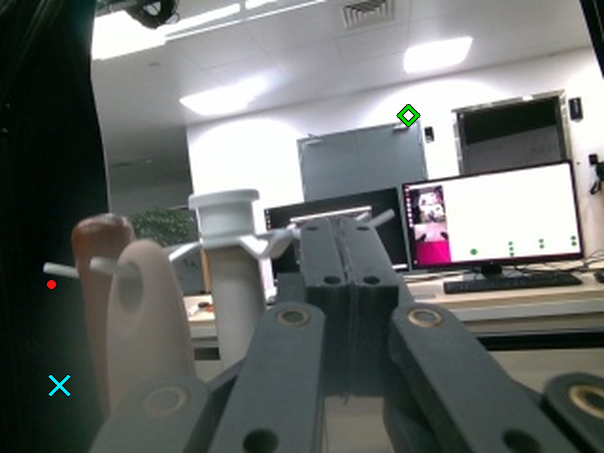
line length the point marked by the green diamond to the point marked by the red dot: 12.7 feet.
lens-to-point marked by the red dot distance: 4.4 feet.
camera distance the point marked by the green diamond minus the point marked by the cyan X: 10.0 feet.
